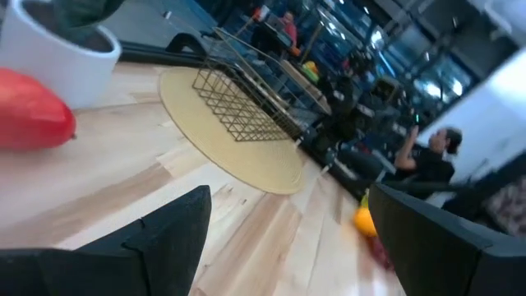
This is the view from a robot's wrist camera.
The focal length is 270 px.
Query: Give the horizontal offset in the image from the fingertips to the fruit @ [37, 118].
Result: Probably 19.0 cm to the left.
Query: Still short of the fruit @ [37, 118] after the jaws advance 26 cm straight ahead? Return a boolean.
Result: false
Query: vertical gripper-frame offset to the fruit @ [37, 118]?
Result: Go 0.8 cm up.
